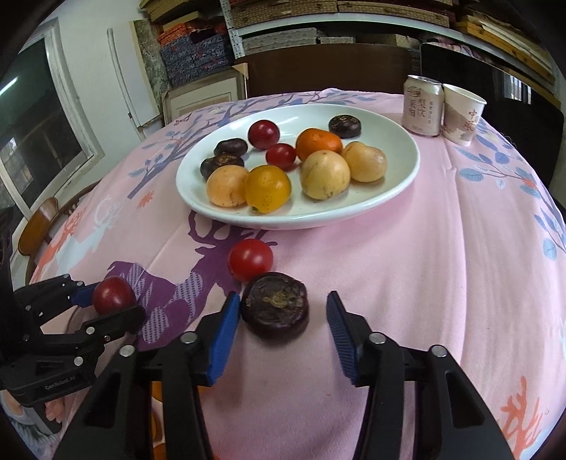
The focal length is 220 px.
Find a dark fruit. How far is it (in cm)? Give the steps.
Location: (274, 299)
Endpoints: (241, 306), (308, 306)
Size in the image = 308 - 241 = 67 px
True size ~ 3.7 cm
Depth = focal length * true size / size in the image = 220 * 3.7 / 67 = 12.1 cm
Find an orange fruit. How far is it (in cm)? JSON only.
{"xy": [313, 139], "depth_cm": 18.3}
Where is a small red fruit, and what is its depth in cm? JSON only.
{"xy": [115, 294], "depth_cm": 12.7}
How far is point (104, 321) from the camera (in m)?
0.11
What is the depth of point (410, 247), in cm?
14.3
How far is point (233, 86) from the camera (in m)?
0.94
